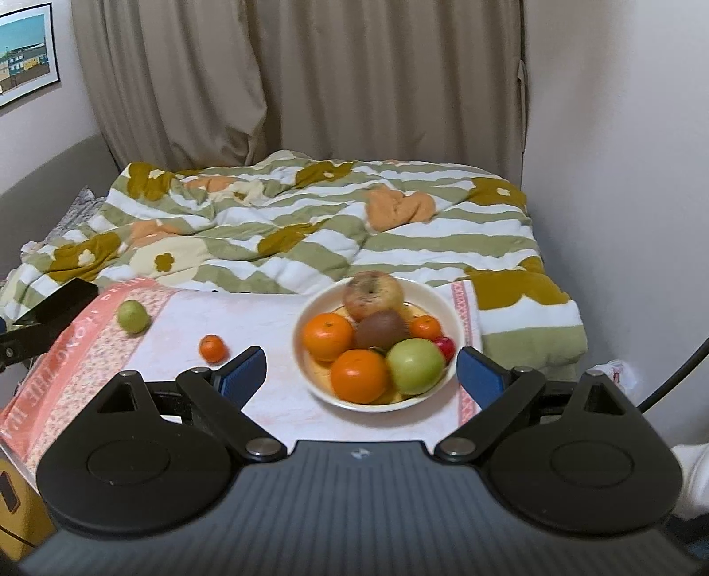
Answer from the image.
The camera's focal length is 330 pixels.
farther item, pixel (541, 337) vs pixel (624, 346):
pixel (624, 346)
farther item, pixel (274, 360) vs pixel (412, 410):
pixel (274, 360)
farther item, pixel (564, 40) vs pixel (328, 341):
pixel (564, 40)
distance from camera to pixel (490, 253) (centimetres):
80.0
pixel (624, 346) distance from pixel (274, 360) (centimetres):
74.7
